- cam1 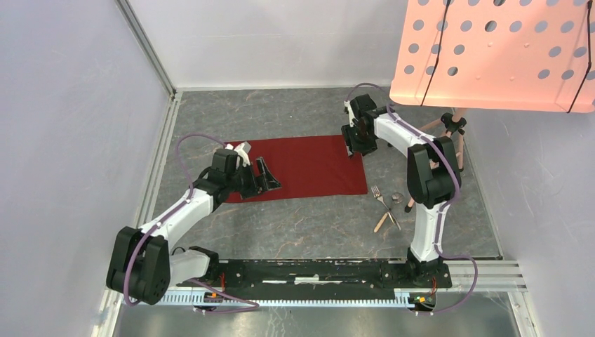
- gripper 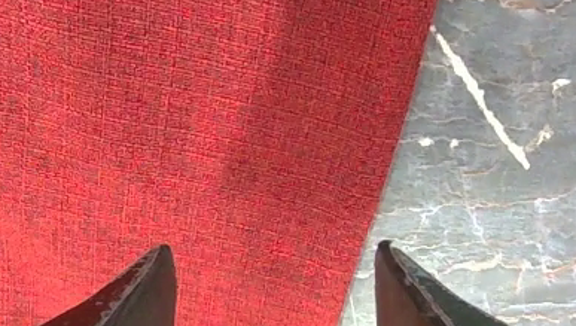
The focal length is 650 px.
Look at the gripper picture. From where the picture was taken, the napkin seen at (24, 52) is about 16 cm away.
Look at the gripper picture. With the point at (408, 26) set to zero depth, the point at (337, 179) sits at 2 cm.
